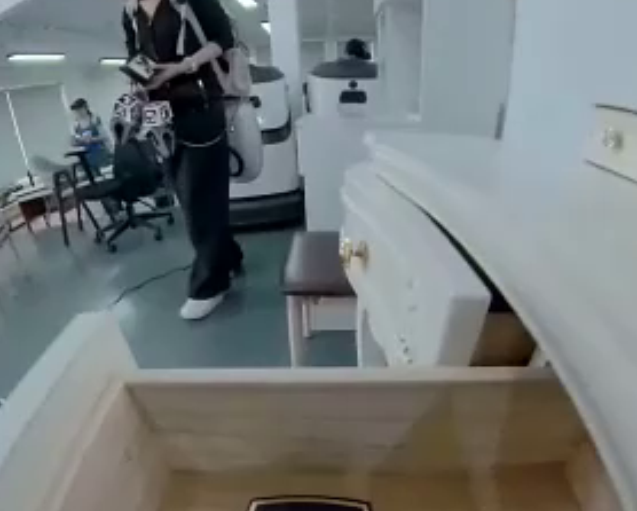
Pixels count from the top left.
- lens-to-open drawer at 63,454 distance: 100mm
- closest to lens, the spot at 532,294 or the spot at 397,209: The spot at 532,294
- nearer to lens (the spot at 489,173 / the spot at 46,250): The spot at 489,173
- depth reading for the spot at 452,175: 261mm
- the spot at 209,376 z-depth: 140mm
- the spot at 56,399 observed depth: 109mm
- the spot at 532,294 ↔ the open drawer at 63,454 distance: 193mm
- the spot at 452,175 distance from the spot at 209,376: 221mm
